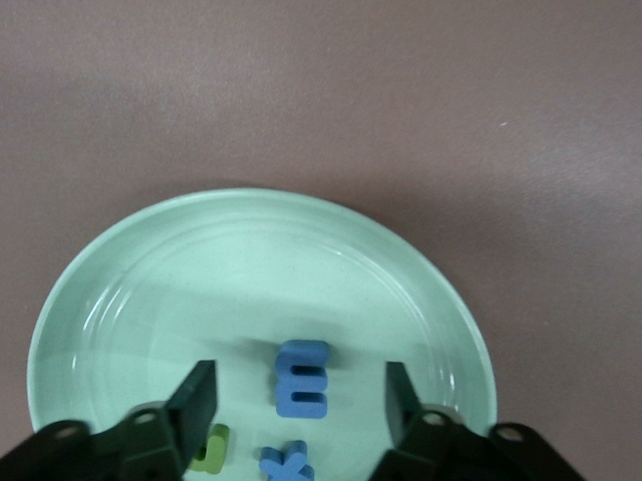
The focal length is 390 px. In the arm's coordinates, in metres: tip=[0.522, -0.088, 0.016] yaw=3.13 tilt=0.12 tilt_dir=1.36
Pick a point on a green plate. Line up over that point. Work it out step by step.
Green plate: pixel (231, 272)
Spot straight below the gripper: (302, 373)
Gap right in the image ≈ -0.031 m
Gap up in the image ≈ 0.048 m
Image right, in the arm's axes = (cos(yaw), sin(yaw)) = (cos(3.13), sin(3.13)) = (-1.000, 0.012)
Image up, in the arm's axes = (-sin(yaw), cos(yaw)) = (-0.012, -1.000)
Move = gap right · image right + gap up · image up = -0.031 · (-1.000, 0.012) + 0.048 · (-0.012, -1.000) = (0.030, -0.048) m
Goal = tip + move = (0.522, -0.088) + (0.030, -0.048) = (0.552, -0.136) m
Length of the move = √(0.030² + (-0.048)²) = 0.057 m
Lined up to begin with (within 0.02 m)? 0.057 ≥ 0.02, so no
